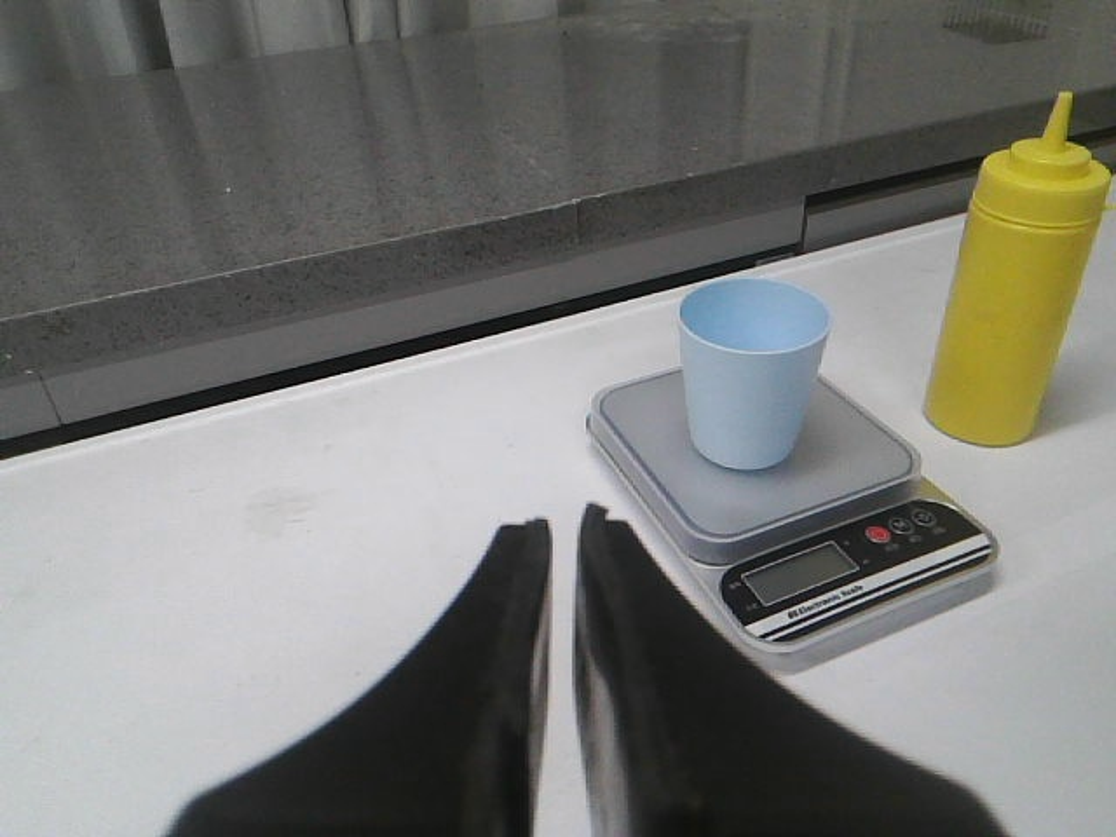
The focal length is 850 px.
Prompt: If I flick the scale located at 823,550 sideways toward whichever left-or-right border of the image is closest, does it go left or right?
A) left
B) right
Response: B) right

Prompt: Bucketing x into two bins where bin 0 is the right half, which does the scale located at 823,550 fall in, column 0 or column 1?
A) column 1
B) column 0
Response: B) column 0

Prompt: Want the bottle located at 1040,192 closer to the image centre? Push it from which side, left or right?
A) left
B) right
Response: B) right

Prompt: If you cut the picture in two and binned the half without the cup, which half, right or left, did you bin?
A) right
B) left
Response: B) left

Prompt: After a left-right flip of the image, is the bottle located at 1040,192 to the right or left of the cup?
A) left
B) right
Response: A) left

Prompt: Rotate this image 180 degrees: would the bottle located at 1040,192 then appear lower than the cup?
A) yes
B) no
Response: A) yes

